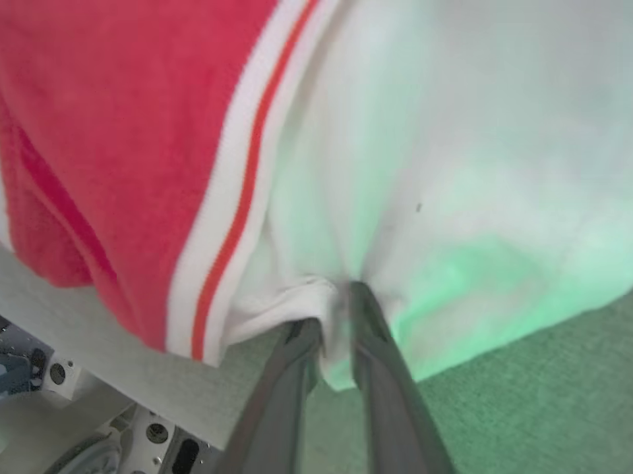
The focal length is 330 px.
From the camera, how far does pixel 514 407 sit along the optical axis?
3.56 inches

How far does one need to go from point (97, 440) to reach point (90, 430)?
0.02 meters

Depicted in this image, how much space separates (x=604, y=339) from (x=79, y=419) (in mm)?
442

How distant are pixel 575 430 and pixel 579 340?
2.7cm

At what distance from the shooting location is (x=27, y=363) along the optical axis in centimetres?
42.9

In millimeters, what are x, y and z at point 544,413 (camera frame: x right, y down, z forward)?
(65, 50, 89)

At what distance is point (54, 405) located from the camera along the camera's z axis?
1.112 feet

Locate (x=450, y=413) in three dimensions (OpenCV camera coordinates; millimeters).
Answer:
(40, 52, 94)

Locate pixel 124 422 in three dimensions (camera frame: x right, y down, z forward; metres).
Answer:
(-0.218, 0.212, 0.371)

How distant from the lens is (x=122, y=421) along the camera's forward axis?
1.207ft

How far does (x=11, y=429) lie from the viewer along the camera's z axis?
0.30 m

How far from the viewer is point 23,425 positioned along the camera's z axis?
0.31m

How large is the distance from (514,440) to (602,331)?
0.132 feet

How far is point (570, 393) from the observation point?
0.282ft

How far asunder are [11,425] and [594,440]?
1.464ft

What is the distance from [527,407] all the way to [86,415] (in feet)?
1.38

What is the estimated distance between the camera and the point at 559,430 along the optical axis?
8.8 centimetres

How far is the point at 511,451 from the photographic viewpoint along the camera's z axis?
0.09 metres
